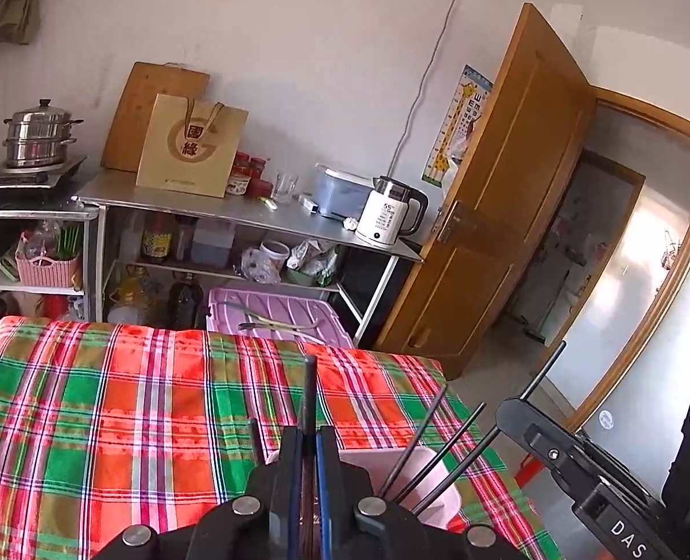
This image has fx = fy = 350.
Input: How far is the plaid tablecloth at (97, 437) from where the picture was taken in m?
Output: About 0.27 meters
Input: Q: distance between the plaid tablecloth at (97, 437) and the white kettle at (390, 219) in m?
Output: About 1.09 meters
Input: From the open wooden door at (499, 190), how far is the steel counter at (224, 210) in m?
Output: About 1.09 meters
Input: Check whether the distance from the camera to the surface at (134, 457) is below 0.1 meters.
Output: Nope
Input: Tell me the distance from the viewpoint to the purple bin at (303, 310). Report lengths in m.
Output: About 1.46 meters
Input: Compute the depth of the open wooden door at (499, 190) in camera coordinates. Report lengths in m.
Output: About 1.38 meters
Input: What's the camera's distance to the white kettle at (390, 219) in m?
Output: About 1.21 meters
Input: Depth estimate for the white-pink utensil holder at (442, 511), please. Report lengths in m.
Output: About 0.23 meters
